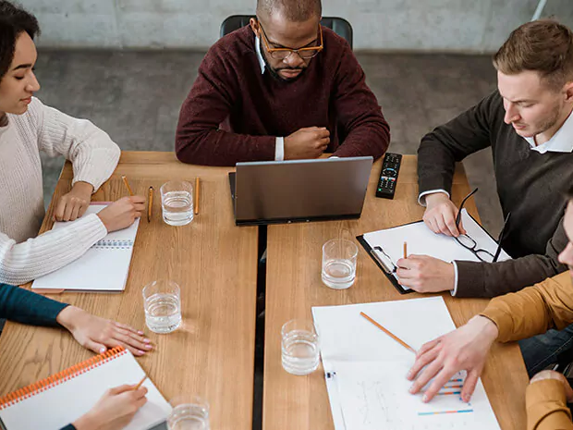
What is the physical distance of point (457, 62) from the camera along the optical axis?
435 centimetres

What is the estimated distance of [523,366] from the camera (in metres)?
1.46

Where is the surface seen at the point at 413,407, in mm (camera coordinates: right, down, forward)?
(250, 378, 1339)

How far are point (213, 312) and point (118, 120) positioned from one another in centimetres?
245

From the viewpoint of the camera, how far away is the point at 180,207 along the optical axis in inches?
72.1

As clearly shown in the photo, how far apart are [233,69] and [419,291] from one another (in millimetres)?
955

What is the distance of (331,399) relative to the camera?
4.44 feet

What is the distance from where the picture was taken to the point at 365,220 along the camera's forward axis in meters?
1.84

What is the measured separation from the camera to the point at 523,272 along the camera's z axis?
1.65m

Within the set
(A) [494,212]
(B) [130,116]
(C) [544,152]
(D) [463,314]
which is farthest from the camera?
(B) [130,116]

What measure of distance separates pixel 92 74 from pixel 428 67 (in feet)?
6.86

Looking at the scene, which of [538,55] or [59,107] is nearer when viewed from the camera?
[538,55]

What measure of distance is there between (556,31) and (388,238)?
657 millimetres

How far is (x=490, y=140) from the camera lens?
2.12m

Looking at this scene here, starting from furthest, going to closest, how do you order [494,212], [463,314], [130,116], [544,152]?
[130,116] > [494,212] > [544,152] > [463,314]

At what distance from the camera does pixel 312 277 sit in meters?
1.65

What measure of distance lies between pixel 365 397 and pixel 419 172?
817 millimetres

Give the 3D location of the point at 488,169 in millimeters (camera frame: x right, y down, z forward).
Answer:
(1026, -230, 3476)

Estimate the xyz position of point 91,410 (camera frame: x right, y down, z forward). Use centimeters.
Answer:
(-37, 37, 128)

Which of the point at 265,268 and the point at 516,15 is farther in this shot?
the point at 516,15

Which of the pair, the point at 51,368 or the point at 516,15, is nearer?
the point at 51,368

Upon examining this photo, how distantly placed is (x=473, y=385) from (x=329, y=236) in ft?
1.85

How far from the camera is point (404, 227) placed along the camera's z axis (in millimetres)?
1818
